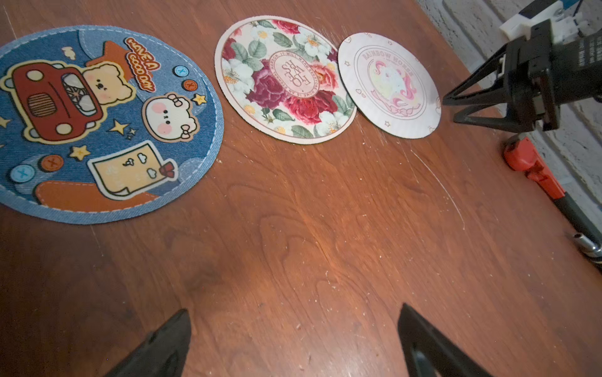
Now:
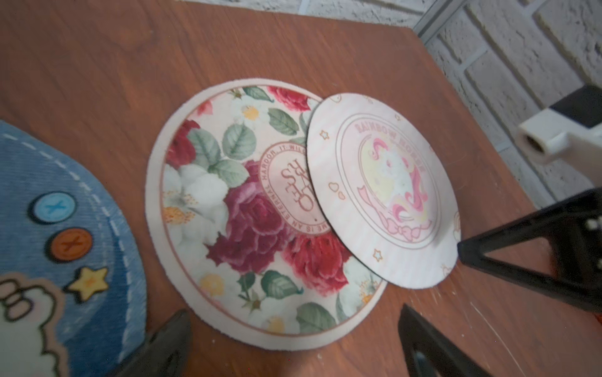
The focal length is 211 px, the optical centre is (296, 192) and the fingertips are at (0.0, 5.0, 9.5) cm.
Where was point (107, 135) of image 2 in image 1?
[194, 45]
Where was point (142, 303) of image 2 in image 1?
[220, 109]
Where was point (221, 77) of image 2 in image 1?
[243, 15]
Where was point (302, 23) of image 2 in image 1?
out of view
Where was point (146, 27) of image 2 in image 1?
out of view
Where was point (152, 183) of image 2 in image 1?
[217, 65]
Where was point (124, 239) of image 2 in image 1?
[209, 86]
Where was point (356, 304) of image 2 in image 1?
[326, 132]
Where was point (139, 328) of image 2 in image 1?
[221, 117]
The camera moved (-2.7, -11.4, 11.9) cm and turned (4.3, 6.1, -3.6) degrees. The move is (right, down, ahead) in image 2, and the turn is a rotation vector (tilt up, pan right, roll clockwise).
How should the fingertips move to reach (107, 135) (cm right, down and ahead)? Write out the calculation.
Same point in image 1: (194, 45)
Lens distortion: small, but non-square pixels can throw off triangulation
Depth by eye: about 11.3 cm
Right of the camera: about -10.2 cm
Down from the camera: about -2.9 cm
From the fingertips = (right, down, depth) - fingertips = (-10.2, -2.9, 11.3) - (0.0, 5.0, 9.5) = (-10.2, -7.9, 1.8) cm
Would closing now pinch that exact spot? no
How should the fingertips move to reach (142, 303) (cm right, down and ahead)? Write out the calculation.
Same point in image 1: (220, 109)
Lens distortion: small, but non-square pixels can throw off triangulation
Depth by eye: about 9.3 cm
Right of the camera: about -6.9 cm
Down from the camera: about 4.6 cm
From the fingertips = (right, down, depth) - fingertips = (-6.9, 4.6, 9.3) - (0.0, 5.0, 9.5) = (-6.9, -0.4, -0.2) cm
Would closing now pinch that exact spot? no
